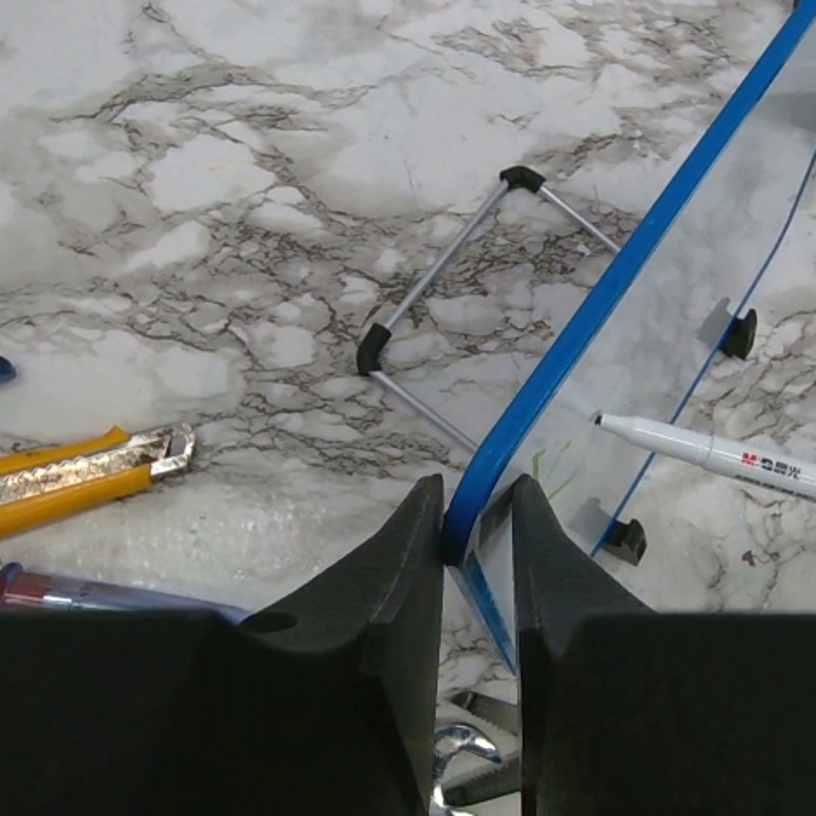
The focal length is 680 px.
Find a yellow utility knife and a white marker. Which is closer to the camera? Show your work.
Yellow utility knife: at (13, 493), depth ≈ 26.9 cm
White marker: at (731, 459), depth ≈ 17.6 cm
Depths: 17.6 < 26.9
Closer: white marker
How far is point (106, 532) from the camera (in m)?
0.28
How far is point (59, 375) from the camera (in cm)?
29.4
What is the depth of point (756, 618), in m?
0.04
